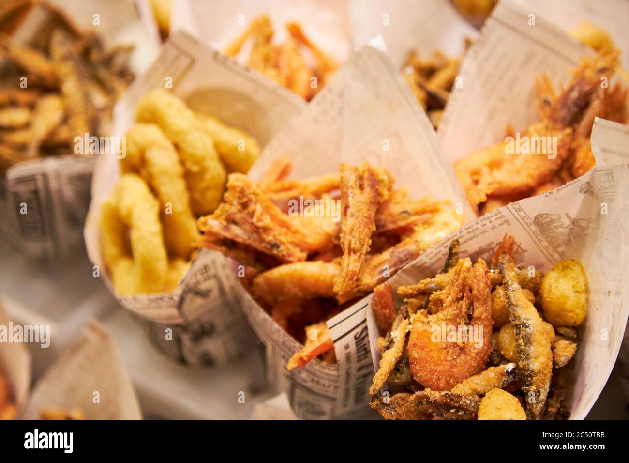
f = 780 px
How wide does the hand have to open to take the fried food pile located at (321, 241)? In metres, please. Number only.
0.112
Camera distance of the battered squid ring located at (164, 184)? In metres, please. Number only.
0.372
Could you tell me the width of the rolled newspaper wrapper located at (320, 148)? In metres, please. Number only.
0.103
